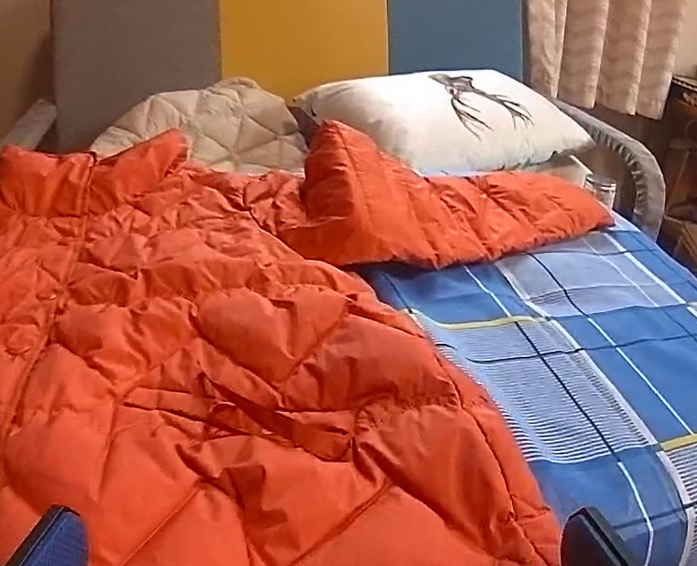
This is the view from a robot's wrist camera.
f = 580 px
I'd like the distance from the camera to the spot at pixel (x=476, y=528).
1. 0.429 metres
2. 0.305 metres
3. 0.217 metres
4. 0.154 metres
3.
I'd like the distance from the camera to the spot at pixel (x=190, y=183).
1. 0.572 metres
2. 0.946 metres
1.
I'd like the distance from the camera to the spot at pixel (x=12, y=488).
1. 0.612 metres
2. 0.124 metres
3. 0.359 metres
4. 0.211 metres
4.
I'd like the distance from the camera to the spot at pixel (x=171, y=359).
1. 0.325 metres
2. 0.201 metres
1.
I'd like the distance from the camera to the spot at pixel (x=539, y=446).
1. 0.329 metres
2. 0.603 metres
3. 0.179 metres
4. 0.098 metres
1.
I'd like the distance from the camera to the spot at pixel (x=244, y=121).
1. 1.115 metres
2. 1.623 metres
1.
